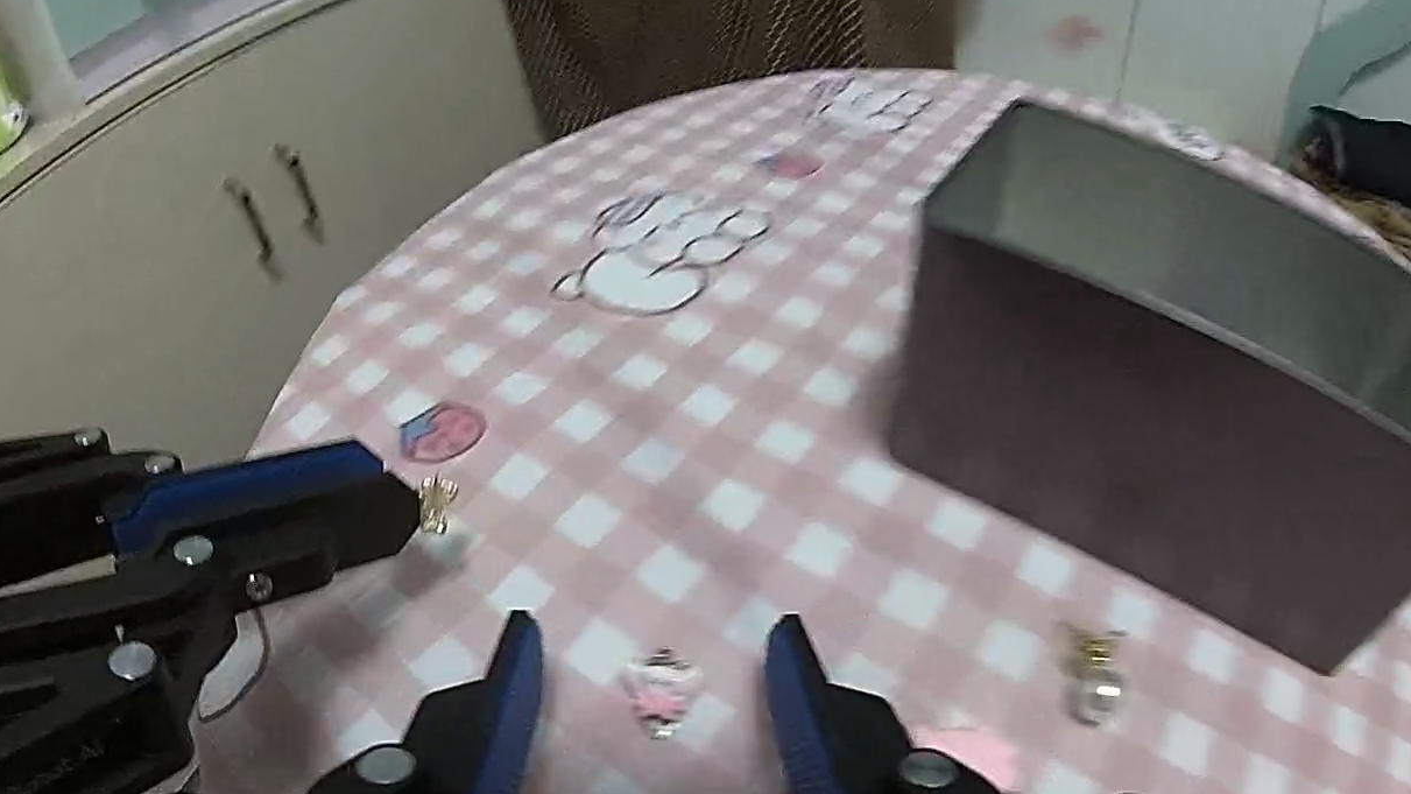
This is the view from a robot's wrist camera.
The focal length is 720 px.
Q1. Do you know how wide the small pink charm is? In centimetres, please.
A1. 1.6 cm

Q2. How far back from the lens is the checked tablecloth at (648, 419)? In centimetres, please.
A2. 19.3 cm

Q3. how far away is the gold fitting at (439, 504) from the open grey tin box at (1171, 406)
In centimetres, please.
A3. 15.1 cm

